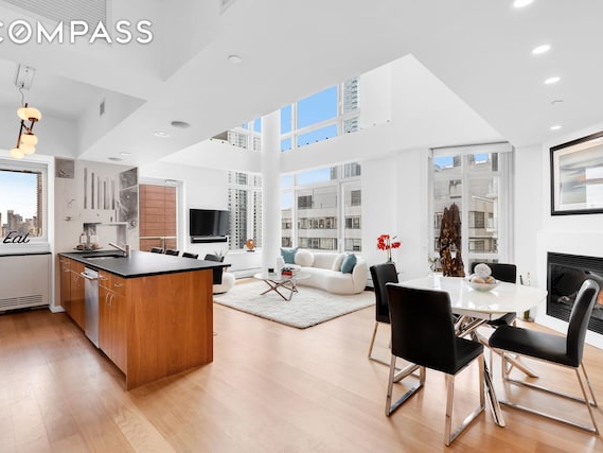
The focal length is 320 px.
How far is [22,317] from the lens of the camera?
441 centimetres

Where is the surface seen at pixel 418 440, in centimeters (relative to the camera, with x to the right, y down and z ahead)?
(69, 127, 190)

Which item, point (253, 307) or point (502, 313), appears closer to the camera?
point (502, 313)

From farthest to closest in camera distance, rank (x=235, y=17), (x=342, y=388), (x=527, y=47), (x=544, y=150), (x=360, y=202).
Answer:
1. (x=360, y=202)
2. (x=544, y=150)
3. (x=342, y=388)
4. (x=527, y=47)
5. (x=235, y=17)

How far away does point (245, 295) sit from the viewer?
5717mm

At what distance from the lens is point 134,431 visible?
6.52 feet

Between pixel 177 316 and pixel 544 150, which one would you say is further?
pixel 544 150

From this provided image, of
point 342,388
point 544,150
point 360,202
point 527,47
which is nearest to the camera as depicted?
point 527,47

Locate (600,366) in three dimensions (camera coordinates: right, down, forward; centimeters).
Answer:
(272, 128, 291)

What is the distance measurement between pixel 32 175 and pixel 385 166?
6017mm

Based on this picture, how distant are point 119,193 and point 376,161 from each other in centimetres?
472

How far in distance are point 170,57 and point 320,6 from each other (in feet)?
4.16

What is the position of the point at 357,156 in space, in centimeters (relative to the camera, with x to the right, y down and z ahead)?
(110, -138, 627)

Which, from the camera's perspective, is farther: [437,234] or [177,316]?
[437,234]

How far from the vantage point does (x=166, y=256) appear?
13.3 ft

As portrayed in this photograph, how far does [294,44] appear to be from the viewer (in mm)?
1832

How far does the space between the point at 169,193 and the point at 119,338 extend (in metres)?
4.59

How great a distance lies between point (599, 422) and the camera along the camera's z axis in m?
2.08

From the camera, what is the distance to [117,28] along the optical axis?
6.96ft

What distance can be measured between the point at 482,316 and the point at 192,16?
269 centimetres

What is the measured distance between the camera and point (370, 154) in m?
6.06

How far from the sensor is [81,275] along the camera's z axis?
12.0 feet

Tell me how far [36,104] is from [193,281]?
3.53m
